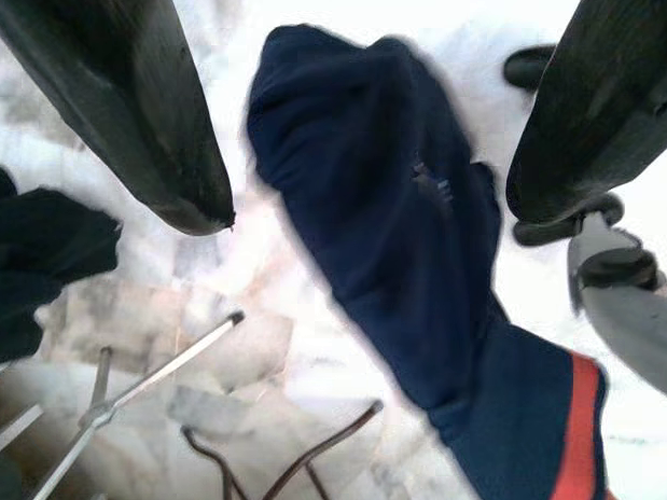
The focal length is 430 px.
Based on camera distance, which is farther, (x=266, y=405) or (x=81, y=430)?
(x=266, y=405)

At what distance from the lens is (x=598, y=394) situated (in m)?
0.21

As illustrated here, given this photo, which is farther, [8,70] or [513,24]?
[8,70]

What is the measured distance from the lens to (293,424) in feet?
3.65

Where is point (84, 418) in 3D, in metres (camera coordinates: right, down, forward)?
(-0.507, 0.344, 0.853)

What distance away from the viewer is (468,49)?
72.0 cm

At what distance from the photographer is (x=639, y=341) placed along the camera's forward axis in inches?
13.23

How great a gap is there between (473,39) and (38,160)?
0.97m

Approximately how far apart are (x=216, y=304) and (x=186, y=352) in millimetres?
135

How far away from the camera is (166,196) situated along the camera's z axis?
0.07 metres

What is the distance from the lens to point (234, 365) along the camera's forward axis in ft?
3.52

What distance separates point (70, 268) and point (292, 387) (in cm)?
56.7

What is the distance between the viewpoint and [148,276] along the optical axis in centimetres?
102.7

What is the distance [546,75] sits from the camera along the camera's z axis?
0.261 feet

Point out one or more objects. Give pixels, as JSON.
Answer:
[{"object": "navy cloth", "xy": [398, 221]}]

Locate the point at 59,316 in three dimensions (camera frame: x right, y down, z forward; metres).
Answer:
(-0.733, 0.178, 1.128)

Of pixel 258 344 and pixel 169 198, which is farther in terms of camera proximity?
pixel 258 344

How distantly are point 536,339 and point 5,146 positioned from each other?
1.19 meters
